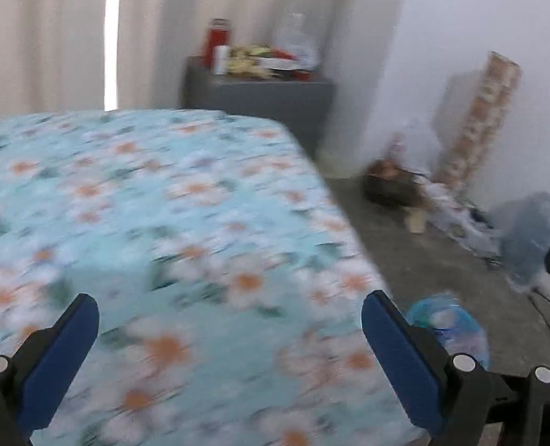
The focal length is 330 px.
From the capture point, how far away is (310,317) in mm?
304

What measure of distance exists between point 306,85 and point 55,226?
3.584ft

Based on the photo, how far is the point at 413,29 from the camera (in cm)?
112.5

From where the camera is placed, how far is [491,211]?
1.444 m

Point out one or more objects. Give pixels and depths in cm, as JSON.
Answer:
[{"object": "floral tablecloth", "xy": [133, 240], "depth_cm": 33.0}]

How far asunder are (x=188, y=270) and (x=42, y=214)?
0.626 feet

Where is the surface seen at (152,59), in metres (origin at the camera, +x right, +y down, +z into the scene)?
(-0.450, -0.622, 1.080)

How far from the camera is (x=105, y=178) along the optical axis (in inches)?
15.26

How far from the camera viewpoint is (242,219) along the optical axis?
1.275 feet

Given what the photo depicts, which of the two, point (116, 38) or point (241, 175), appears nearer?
point (241, 175)

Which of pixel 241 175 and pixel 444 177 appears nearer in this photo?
pixel 241 175

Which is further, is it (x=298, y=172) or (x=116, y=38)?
(x=116, y=38)

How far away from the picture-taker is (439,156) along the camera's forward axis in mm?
1505

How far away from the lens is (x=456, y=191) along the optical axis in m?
1.442

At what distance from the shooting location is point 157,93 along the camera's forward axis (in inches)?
45.96

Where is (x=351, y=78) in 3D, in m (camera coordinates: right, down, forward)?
(0.363, -0.645, 1.365)

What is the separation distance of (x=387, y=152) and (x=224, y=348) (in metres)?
1.492

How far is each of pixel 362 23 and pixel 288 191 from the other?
3.875 ft
